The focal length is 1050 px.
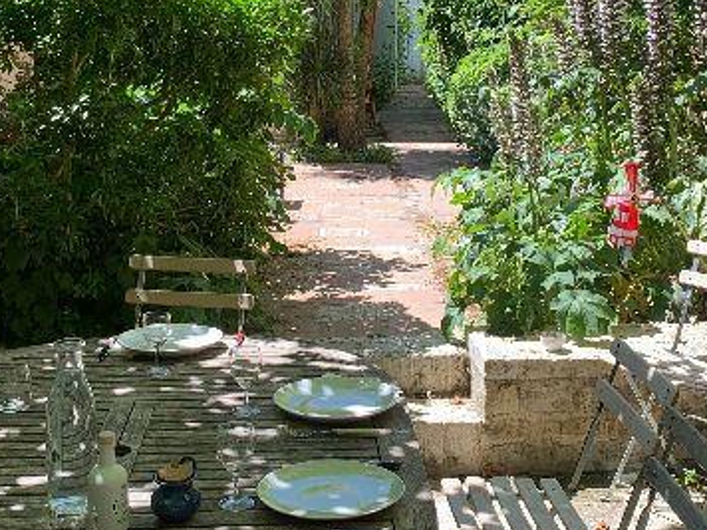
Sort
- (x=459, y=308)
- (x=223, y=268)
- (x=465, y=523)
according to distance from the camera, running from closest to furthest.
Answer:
(x=465, y=523) < (x=223, y=268) < (x=459, y=308)

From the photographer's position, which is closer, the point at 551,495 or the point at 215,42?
the point at 551,495

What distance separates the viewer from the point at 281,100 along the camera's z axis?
18.8 feet

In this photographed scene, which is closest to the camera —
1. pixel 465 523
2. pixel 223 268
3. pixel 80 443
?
pixel 80 443

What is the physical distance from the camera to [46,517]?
2383mm

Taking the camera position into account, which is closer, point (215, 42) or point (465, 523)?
point (465, 523)

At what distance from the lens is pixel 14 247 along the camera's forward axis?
193 inches

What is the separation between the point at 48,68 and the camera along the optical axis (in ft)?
17.0

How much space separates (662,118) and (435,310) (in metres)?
1.65

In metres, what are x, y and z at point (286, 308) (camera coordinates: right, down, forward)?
(-0.38, 0.24, 6.05)

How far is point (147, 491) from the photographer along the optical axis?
2.49 m

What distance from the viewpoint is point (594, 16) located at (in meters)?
5.72

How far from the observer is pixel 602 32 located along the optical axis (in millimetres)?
5691

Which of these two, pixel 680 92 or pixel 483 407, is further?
pixel 680 92

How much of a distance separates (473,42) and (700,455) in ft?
24.5

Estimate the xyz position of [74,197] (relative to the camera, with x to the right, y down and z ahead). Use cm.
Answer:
(-134, -33, 506)

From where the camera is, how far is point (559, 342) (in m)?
4.56

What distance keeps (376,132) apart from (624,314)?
9.41m

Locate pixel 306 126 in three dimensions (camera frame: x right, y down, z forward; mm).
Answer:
(-266, -795, 5933)

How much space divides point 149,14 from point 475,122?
17.4 feet

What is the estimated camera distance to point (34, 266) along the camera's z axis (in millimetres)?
4979

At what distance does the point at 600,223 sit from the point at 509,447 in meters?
1.35

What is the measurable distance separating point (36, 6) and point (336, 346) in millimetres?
2224
